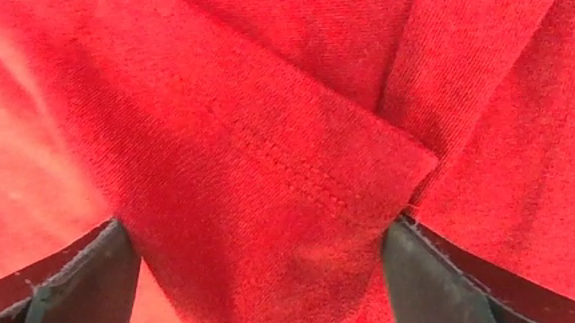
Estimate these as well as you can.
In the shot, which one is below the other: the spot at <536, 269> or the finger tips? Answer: The spot at <536, 269>
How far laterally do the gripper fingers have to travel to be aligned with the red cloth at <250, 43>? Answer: Left by 0.2 cm
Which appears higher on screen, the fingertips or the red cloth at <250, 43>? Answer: The red cloth at <250, 43>
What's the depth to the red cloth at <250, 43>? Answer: 13.3 cm
